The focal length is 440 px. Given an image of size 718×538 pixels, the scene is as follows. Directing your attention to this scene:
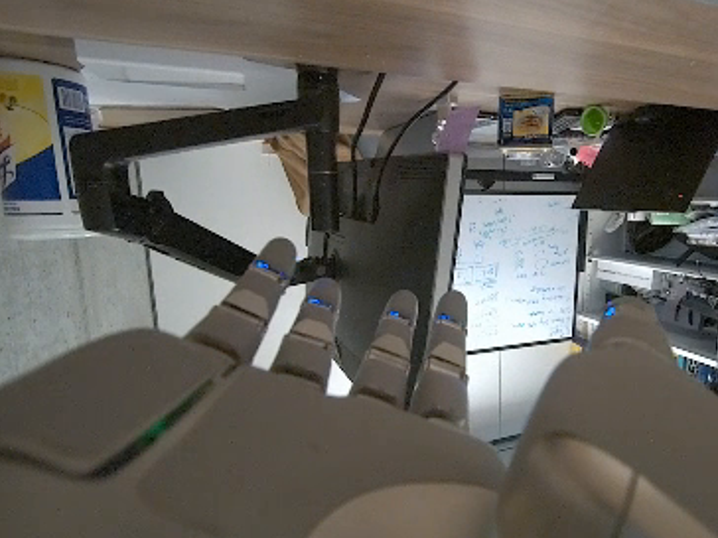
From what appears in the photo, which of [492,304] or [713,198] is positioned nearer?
[713,198]

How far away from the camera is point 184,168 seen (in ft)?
6.89

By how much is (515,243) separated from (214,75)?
194.4cm

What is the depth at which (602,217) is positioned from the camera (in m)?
2.27

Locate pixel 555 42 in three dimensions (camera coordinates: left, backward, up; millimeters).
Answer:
(-171, -361, 183)

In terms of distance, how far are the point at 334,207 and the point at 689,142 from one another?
635mm

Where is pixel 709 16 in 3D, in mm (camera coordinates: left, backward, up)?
(-259, -285, 176)

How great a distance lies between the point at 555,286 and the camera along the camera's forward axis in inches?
90.12

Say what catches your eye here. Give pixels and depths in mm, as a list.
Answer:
- whiteboard [513,280]: 2221 mm

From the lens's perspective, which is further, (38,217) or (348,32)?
(38,217)

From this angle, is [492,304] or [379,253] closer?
[379,253]

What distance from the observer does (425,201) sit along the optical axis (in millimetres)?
562

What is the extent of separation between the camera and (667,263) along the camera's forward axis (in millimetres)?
1813

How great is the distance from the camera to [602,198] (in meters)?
0.83

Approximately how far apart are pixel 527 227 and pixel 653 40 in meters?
1.97

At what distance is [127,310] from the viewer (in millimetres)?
1753

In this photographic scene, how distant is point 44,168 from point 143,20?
0.39 meters

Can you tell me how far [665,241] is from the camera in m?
1.90
